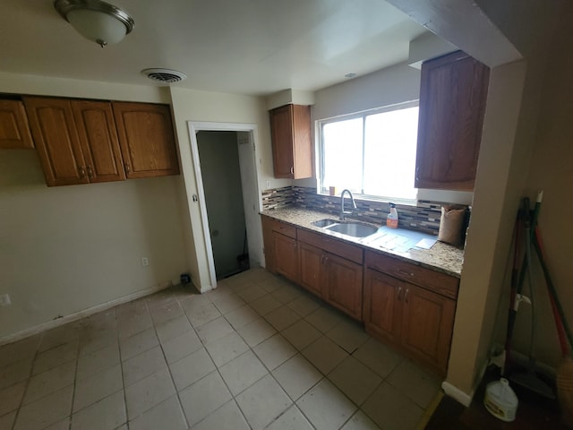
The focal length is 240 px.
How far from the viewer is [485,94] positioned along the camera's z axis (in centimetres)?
145

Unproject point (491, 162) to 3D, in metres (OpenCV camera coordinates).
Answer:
(1.05, -0.27, 1.21)

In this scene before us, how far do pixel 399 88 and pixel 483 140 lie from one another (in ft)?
3.84

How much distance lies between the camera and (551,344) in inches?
62.9

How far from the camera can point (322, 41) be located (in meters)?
1.60

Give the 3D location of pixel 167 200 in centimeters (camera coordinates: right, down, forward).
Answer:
(-148, -18, 296)

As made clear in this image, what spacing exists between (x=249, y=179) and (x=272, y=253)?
109cm

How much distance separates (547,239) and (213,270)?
307cm

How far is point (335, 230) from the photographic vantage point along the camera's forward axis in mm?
2703

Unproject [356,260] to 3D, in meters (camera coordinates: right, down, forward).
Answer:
(0.61, 0.39, 2.06)

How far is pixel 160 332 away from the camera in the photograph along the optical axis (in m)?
2.32

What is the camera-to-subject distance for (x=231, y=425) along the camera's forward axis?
147cm

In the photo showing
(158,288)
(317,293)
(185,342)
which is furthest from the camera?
(158,288)

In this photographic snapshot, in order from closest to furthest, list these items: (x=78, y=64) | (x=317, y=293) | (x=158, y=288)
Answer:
(x=78, y=64), (x=317, y=293), (x=158, y=288)

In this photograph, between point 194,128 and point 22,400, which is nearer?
point 22,400

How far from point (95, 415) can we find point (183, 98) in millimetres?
2759

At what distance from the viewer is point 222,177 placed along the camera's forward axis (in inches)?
158

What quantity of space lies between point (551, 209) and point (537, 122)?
0.55m

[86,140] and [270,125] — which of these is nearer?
[86,140]

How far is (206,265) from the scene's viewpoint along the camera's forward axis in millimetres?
2971

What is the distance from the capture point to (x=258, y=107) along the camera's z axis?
308 cm

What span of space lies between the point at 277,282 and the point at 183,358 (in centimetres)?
138

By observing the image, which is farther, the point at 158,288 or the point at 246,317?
the point at 158,288
